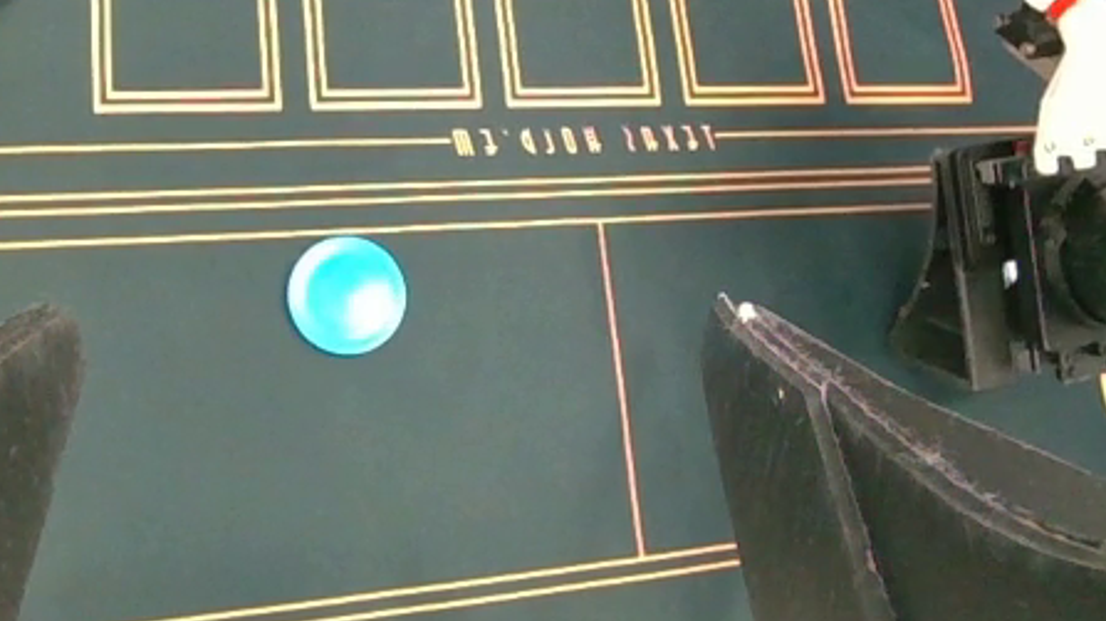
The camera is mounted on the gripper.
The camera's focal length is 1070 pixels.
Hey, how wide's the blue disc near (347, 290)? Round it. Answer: about 2 inches
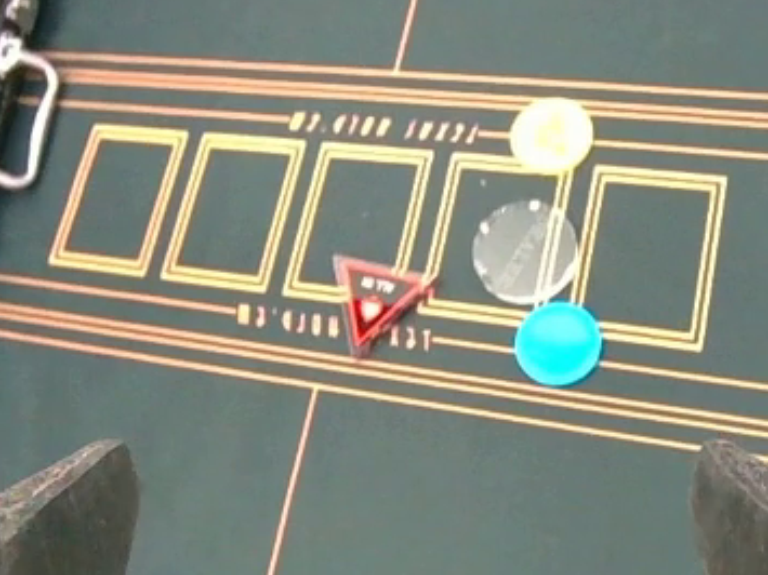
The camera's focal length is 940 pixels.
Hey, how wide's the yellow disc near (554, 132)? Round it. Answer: about 2 inches
